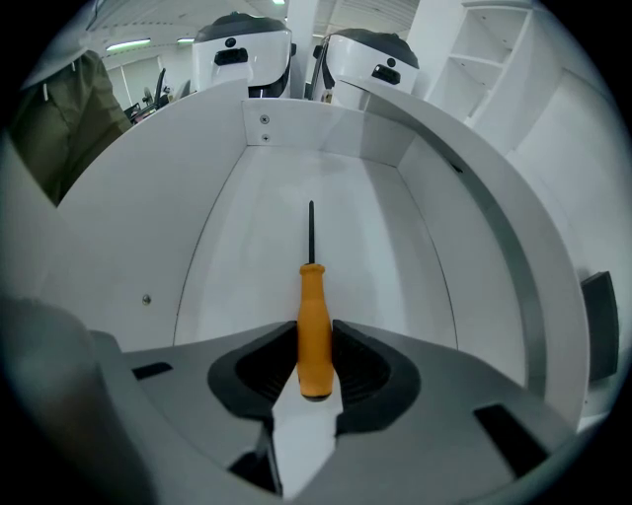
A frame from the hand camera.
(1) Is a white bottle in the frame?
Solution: No.
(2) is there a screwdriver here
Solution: Yes.
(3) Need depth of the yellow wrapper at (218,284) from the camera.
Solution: No yellow wrapper in view.
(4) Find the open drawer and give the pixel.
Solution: (400,246)
